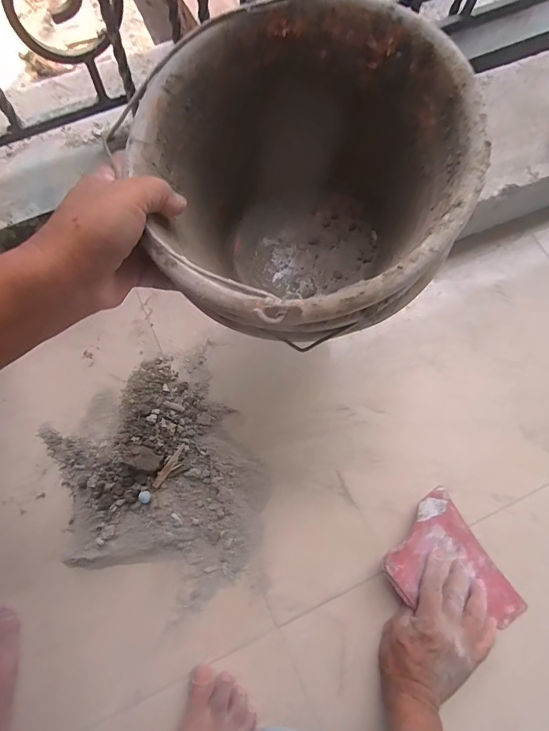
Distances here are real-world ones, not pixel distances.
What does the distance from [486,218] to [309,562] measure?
0.54 m

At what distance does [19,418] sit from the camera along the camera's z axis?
0.55 m

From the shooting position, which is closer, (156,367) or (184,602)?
(184,602)

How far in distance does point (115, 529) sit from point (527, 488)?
0.53m

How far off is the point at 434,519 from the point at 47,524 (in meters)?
0.49

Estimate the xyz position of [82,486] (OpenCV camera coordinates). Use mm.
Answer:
(-247, 156, 516)

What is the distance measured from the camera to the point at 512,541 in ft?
1.75

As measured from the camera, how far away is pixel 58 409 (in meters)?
0.56

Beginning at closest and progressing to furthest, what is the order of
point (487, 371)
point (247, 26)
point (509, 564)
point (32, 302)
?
point (32, 302) → point (247, 26) → point (509, 564) → point (487, 371)

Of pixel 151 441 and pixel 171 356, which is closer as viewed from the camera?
pixel 151 441

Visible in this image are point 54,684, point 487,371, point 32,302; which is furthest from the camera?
point 487,371

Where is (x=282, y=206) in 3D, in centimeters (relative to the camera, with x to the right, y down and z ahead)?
(0.8, -17.0, 44.4)

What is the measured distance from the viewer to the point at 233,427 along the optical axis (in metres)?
0.56

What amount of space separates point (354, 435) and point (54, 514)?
0.41 m

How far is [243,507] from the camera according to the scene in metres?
0.53

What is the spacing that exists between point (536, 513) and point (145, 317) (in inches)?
23.32

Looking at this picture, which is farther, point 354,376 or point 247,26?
point 354,376

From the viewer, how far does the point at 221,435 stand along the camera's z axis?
55.4 centimetres

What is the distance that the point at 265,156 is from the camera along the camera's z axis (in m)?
0.41

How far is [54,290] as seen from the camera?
24.9cm

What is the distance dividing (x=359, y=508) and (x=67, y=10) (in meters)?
0.66

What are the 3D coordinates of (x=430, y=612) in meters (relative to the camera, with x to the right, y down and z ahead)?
(0.171, 0.272, 0.456)

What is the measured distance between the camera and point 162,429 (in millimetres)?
539
